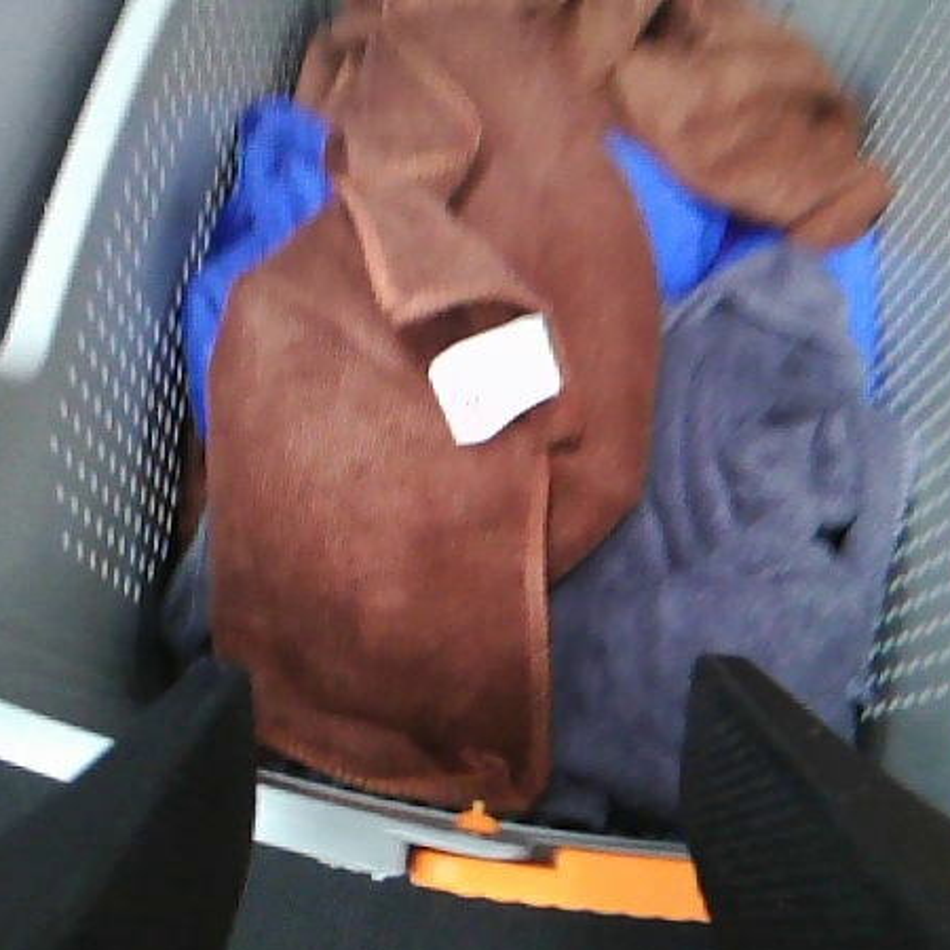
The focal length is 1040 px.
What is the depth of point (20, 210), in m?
0.545
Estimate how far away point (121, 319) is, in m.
0.315
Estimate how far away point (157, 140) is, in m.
0.327
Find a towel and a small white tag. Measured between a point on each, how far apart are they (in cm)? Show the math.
Towel: at (408, 486), depth: about 30.2 cm
Small white tag: at (495, 381), depth: about 29.0 cm
Offset across the image: about 3.9 cm
Depth offset = 30.2 - 29.0 = 1.2 cm
Distance = sqrt(offset across the image^2 + depth offset^2) = sqrt(3.9^2 + 1.2^2) = 4.1 cm
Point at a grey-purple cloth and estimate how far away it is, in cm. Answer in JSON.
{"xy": [744, 549], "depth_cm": 31.9}
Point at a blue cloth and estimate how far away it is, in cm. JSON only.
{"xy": [269, 201], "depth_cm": 37.5}
